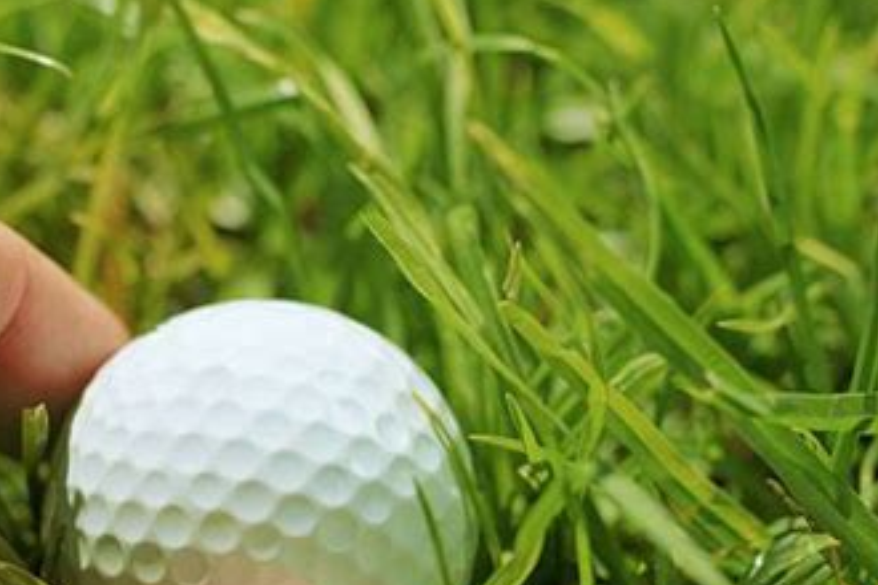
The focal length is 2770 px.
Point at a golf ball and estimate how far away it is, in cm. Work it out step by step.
Location: (264, 477)
Edge pixels: (62, 482), (456, 477)
Size in the image = √((456 − 62)² + (482 − 477)²) = 394 px
Physical size ≈ 4.1 cm
Depth = focal length × physical size / size in the image = 2770 × 4.1 / 394 = 28.8 cm
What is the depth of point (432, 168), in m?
0.354
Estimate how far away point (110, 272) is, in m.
0.349
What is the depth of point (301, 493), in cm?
28.5
